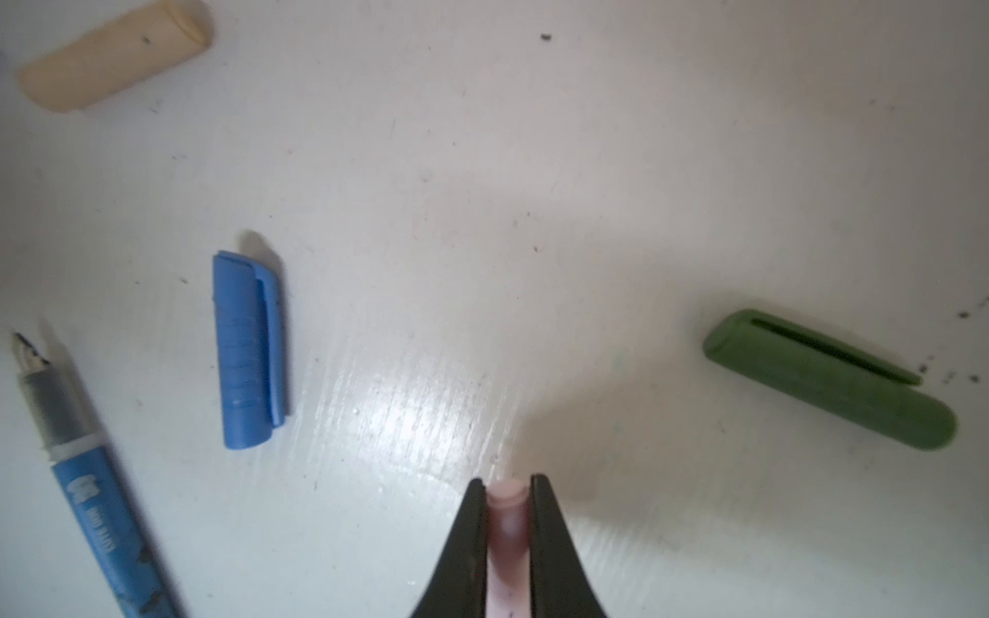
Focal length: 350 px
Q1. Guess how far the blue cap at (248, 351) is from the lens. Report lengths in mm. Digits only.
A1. 105

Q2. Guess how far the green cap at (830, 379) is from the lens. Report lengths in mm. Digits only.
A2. 88

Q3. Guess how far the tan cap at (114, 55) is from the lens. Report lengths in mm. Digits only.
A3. 103

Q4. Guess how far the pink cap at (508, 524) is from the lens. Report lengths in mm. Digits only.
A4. 86

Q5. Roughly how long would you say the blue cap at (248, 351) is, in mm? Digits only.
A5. 55

